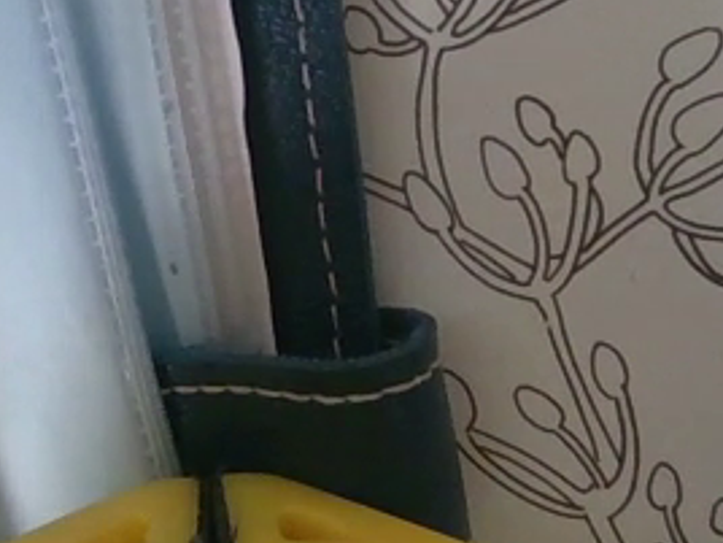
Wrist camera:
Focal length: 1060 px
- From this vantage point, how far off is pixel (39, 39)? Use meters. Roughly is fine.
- roughly 0.08 m
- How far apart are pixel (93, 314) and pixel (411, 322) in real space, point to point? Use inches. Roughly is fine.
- roughly 1 in
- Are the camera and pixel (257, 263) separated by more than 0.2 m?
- no
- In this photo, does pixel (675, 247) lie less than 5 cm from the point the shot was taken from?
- no
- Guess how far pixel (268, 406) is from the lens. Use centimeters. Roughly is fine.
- roughly 9 cm
